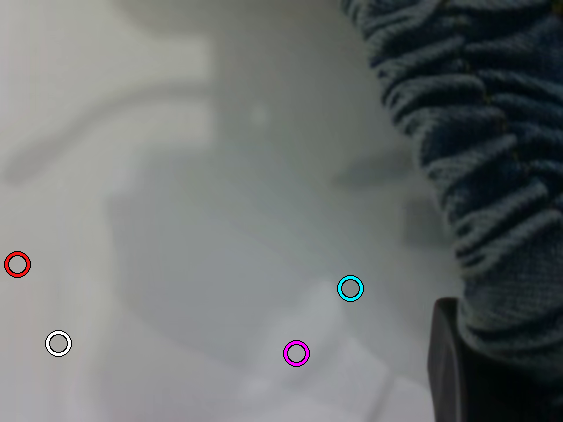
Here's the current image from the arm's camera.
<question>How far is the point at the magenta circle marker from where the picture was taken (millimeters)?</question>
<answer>roughly 218mm</answer>
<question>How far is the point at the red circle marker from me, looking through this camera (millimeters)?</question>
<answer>roughly 192mm</answer>
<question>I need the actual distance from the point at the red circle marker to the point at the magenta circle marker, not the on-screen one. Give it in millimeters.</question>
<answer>roughly 110mm</answer>
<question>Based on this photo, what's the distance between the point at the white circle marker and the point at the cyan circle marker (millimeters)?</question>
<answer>roughly 113mm</answer>
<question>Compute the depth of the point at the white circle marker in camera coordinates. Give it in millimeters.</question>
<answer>roughly 202mm</answer>
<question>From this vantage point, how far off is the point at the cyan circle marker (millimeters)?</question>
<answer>roughly 216mm</answer>
